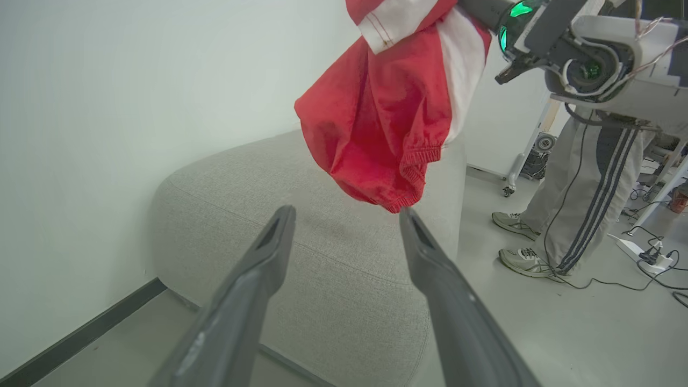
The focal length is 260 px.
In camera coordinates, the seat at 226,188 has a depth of 443 mm.
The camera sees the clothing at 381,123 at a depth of 269 mm.
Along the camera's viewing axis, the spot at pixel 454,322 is 76 mm out.
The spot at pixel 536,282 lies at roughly 911 mm from the camera.
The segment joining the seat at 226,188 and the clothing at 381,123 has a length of 302 mm.
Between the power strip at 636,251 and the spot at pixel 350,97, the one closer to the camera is the spot at pixel 350,97.
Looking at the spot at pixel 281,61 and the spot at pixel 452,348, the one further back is the spot at pixel 281,61.
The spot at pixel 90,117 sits 373 mm from the camera.
